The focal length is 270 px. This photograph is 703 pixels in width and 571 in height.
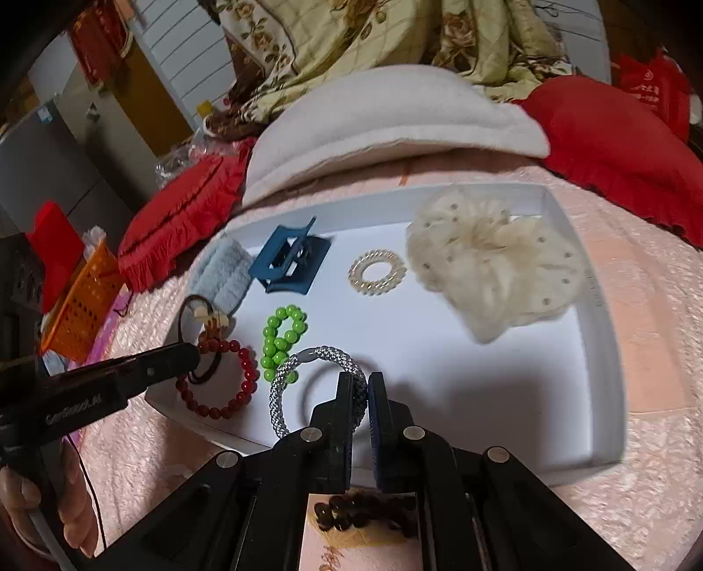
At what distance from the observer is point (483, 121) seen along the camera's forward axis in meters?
0.20

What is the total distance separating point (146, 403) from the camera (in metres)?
0.22

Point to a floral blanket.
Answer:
[374,34]

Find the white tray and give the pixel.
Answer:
(606,351)

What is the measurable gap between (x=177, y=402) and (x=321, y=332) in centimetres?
16.0

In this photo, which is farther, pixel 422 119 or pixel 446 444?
pixel 422 119

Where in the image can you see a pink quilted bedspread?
(636,307)

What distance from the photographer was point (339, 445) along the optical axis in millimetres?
75

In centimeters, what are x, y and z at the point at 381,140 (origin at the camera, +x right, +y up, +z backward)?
(2.8, 17.6, -23.7)

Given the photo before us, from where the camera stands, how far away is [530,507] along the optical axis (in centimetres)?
4.4

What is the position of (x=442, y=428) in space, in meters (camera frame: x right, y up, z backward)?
(0.048, -0.063, -0.132)

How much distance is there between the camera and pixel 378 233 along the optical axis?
9.16 inches

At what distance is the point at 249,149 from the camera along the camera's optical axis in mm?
318

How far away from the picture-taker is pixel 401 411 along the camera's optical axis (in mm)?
92

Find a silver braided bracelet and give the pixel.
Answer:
(286, 377)

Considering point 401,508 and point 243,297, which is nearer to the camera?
point 401,508

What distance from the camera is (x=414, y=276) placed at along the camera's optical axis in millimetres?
193

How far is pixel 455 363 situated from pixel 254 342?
15.4 cm

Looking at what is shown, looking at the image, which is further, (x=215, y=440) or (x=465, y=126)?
(x=465, y=126)

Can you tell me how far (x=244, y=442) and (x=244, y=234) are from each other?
0.720 feet

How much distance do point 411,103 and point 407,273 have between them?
0.19 metres

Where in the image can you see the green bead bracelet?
(281, 338)

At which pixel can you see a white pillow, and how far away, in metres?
(387, 118), 0.230 metres
